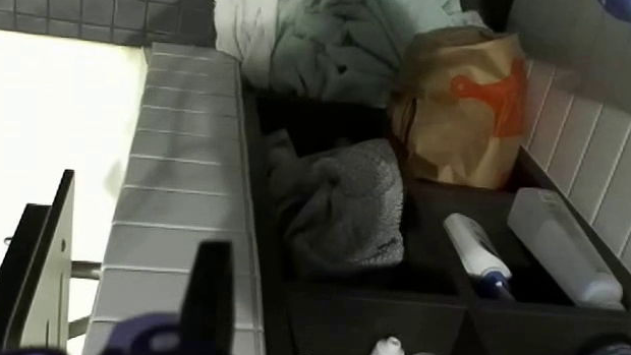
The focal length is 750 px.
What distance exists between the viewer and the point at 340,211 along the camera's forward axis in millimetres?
903

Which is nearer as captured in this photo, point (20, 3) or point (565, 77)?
point (565, 77)

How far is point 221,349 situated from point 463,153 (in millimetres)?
994

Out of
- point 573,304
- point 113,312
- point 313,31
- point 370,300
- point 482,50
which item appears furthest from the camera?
point 313,31

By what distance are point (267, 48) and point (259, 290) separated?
25.78 inches

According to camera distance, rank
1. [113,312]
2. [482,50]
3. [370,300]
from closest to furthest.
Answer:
1. [113,312]
2. [370,300]
3. [482,50]

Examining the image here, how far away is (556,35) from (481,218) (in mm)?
329

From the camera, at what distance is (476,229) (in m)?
0.99

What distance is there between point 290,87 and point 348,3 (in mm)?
166

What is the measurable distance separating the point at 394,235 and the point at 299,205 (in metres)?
0.12

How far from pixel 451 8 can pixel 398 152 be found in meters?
0.28

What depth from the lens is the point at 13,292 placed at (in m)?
0.70

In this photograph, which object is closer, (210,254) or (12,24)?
(210,254)

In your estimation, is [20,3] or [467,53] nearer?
[467,53]

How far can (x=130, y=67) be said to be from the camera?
49.28 inches

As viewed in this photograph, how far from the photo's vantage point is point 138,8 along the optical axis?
124.3 centimetres

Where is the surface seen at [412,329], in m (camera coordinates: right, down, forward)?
(0.098, 0.154, 0.755)

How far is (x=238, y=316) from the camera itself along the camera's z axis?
0.62m

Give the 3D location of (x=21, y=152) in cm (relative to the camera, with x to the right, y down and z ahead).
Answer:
(-52.1, -4.5, 131.3)

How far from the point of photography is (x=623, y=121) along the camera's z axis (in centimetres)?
95.3

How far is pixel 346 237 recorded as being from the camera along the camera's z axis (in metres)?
0.89

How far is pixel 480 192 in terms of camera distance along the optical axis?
1.08m

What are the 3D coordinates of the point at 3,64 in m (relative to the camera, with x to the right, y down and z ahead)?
(-0.521, -0.188, 1.238)
